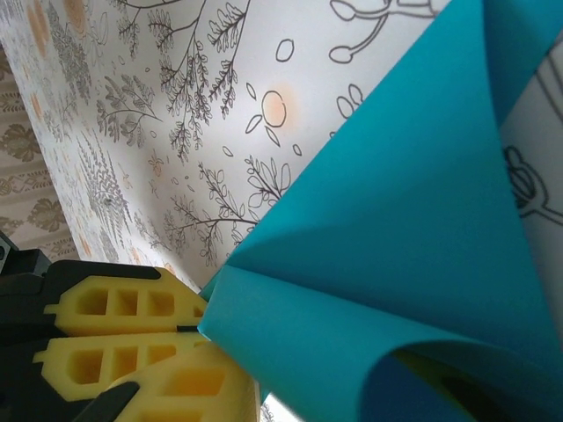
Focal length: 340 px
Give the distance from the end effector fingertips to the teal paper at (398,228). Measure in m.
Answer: The gap is 0.049 m.
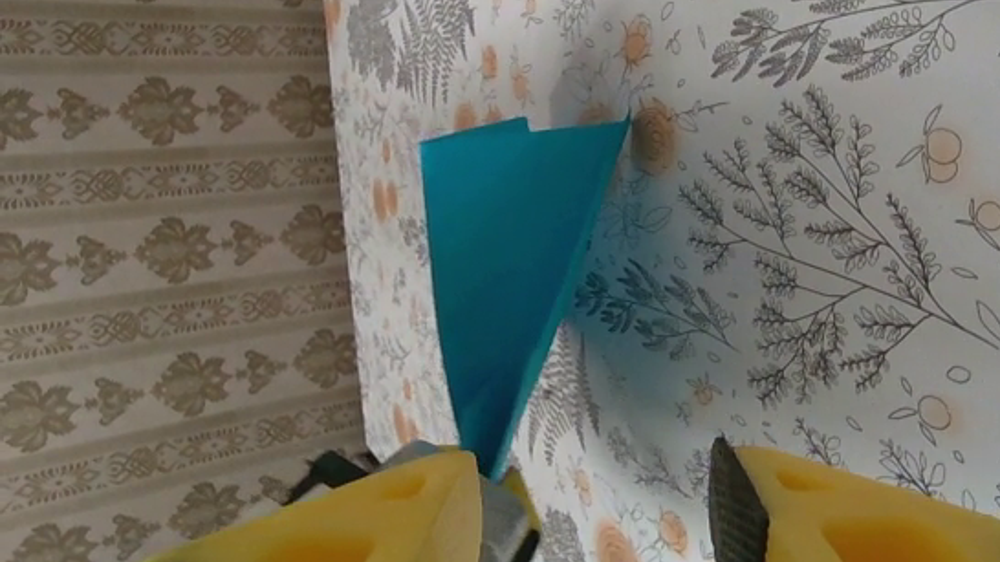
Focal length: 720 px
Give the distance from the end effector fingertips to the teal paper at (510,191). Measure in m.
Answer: The gap is 0.205 m.
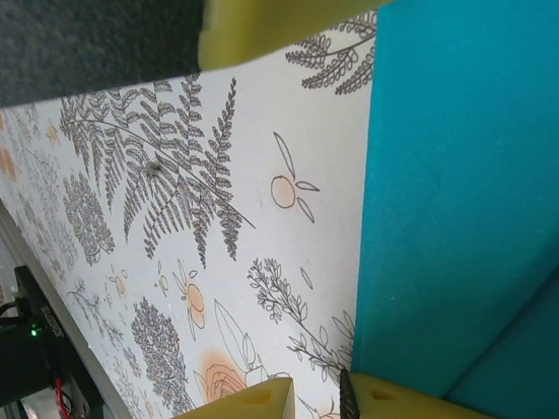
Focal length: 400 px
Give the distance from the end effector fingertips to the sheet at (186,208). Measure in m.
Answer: The gap is 0.075 m.
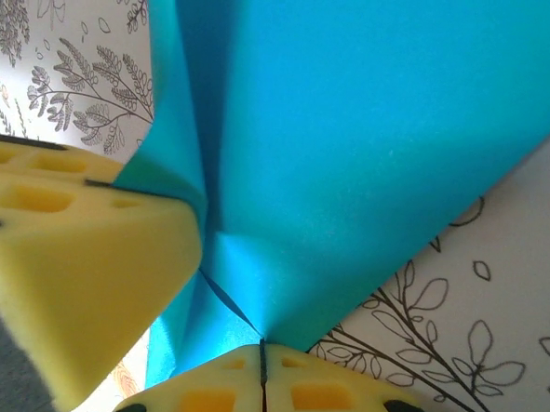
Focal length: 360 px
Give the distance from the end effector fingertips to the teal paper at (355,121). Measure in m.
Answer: The gap is 0.064 m.
